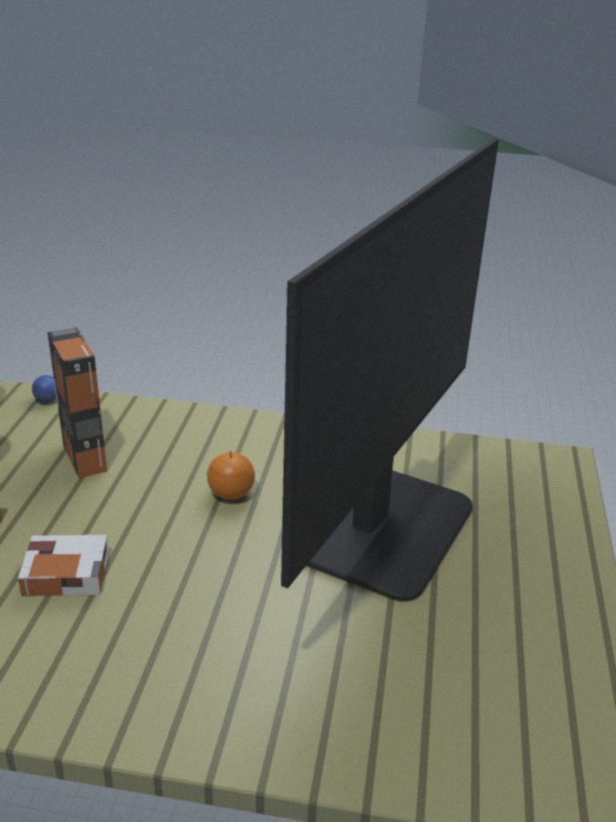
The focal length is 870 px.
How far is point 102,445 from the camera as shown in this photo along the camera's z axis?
1138mm

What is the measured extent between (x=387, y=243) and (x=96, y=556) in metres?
0.478

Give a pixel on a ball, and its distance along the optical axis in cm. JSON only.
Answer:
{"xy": [44, 388], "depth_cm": 127.9}

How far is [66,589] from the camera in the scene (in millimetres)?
958

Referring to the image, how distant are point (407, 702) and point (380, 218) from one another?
467 millimetres

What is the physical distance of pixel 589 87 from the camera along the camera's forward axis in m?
4.758

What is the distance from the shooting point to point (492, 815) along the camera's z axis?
0.754 m

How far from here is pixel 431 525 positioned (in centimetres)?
107.2

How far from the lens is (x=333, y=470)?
2.779 ft

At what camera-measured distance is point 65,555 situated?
3.212ft

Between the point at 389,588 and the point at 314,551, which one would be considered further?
the point at 389,588

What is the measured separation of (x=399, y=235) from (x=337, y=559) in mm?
390

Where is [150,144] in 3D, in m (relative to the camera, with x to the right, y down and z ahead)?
(-0.936, -1.584, 5.151)

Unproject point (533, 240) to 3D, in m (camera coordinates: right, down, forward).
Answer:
(1.035, -0.781, 3.977)

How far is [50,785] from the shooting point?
1.547 meters

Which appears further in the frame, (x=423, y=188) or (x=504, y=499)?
(x=504, y=499)

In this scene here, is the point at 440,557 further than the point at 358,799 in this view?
Yes

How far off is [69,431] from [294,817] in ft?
1.886

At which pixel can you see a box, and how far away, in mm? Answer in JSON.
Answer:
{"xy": [64, 565], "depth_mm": 964}
